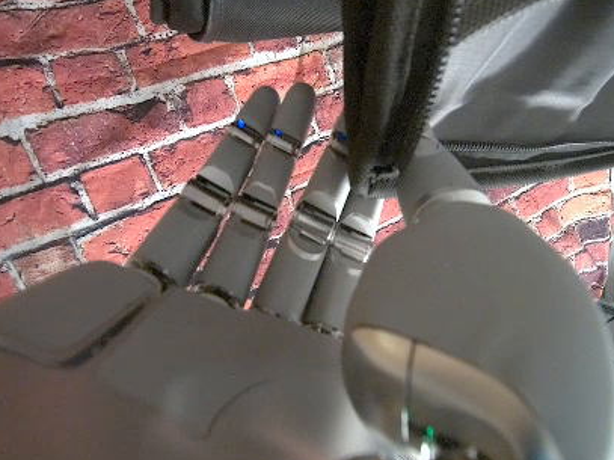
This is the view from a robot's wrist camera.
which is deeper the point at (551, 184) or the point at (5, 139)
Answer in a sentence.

Measured from the camera, the farther of the point at (551, 184) and the point at (5, 139) is the point at (551, 184).

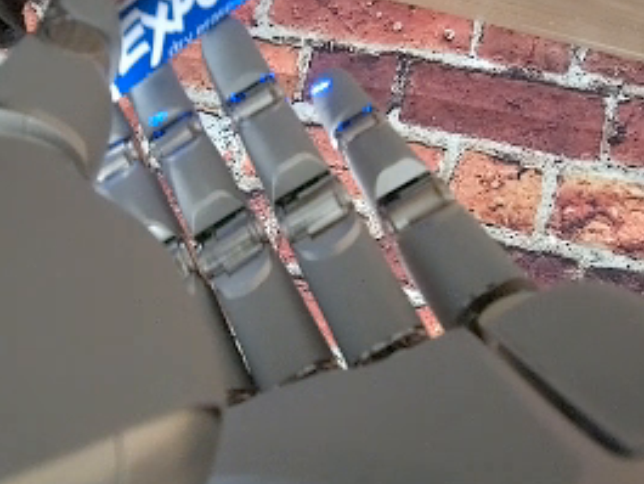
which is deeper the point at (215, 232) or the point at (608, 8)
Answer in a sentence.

Measured from the camera, the farther of the point at (215, 232) and the point at (608, 8) is the point at (608, 8).

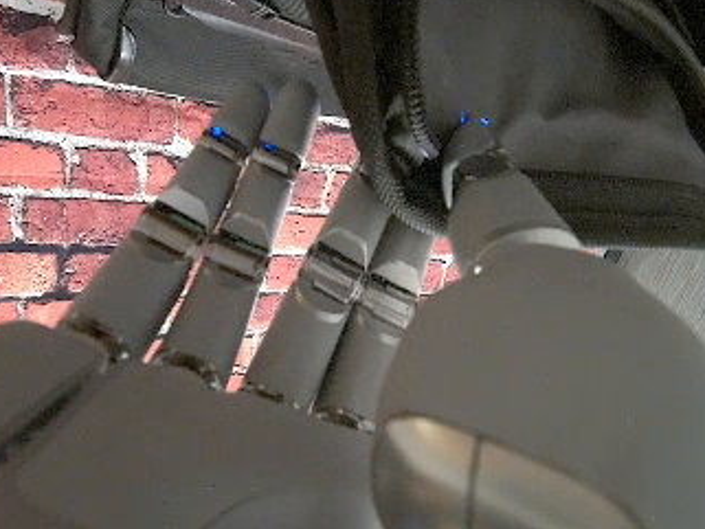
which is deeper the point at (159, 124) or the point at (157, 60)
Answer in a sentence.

Measured from the camera, the farther of the point at (159, 124) and the point at (157, 60) is the point at (159, 124).

